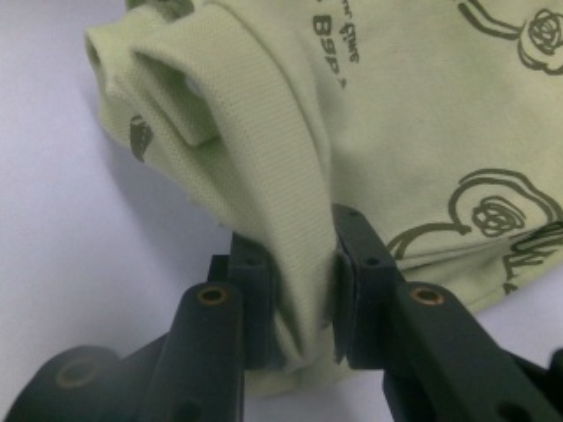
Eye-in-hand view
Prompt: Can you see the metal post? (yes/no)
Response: No

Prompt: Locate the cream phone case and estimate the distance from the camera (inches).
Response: There isn't a cream phone case in this view.

